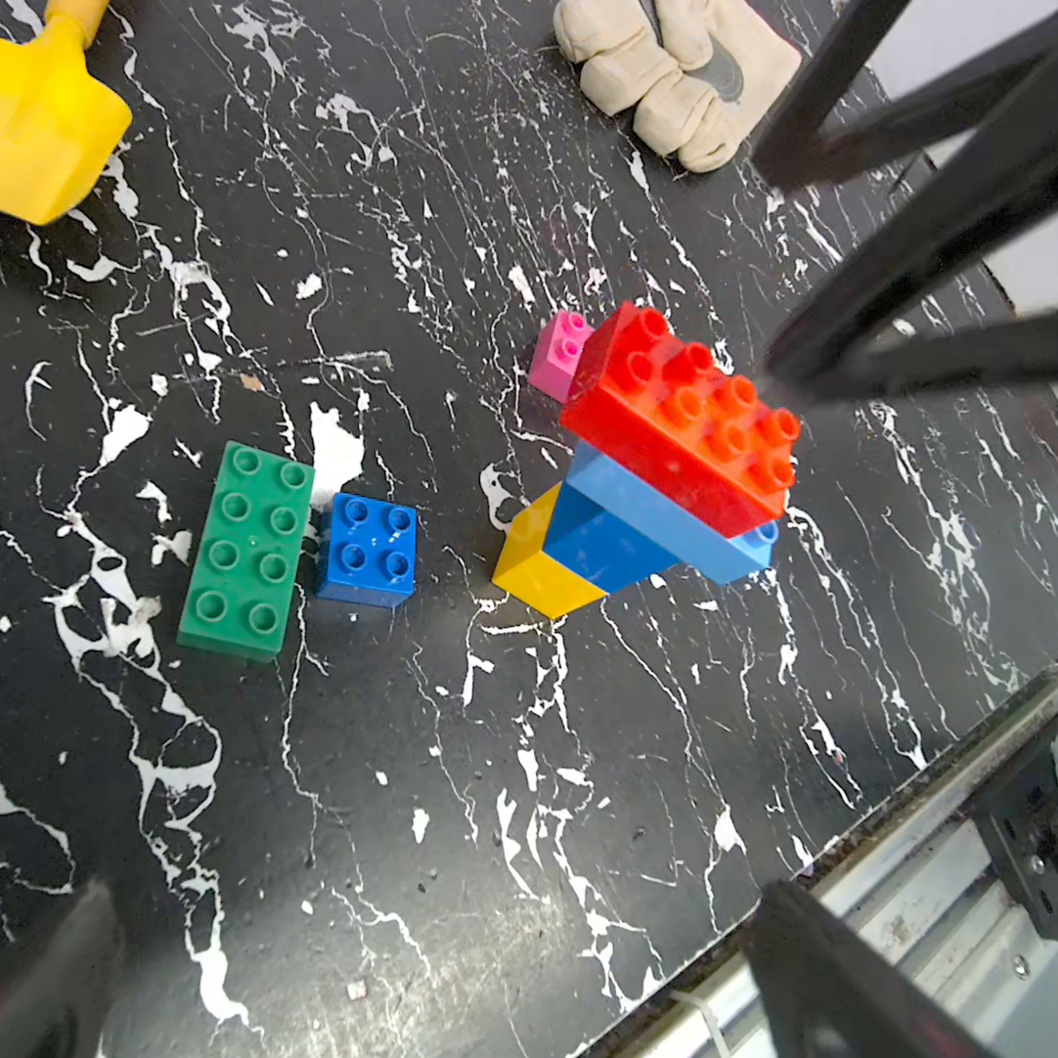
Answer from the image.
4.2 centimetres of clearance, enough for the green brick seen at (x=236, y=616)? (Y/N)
Y

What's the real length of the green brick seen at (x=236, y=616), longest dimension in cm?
6.4 centimetres

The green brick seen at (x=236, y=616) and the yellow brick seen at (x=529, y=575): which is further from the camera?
the yellow brick

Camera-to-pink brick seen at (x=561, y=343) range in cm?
29.6 centimetres

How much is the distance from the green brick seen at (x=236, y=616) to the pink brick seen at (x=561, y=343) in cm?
18.4 centimetres

